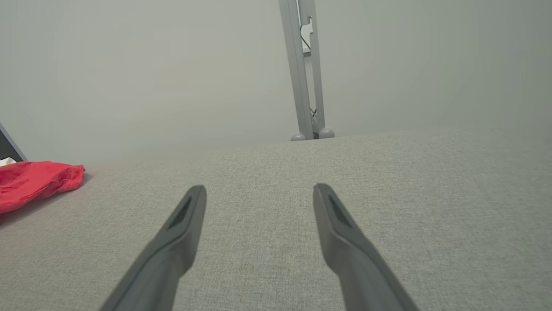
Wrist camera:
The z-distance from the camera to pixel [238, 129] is 69 cm.
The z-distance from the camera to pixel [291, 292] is 18 cm.
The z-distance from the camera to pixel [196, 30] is 57 cm.
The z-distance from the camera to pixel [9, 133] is 79 cm.
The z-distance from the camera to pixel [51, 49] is 62 cm.
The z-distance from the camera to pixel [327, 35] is 56 cm.
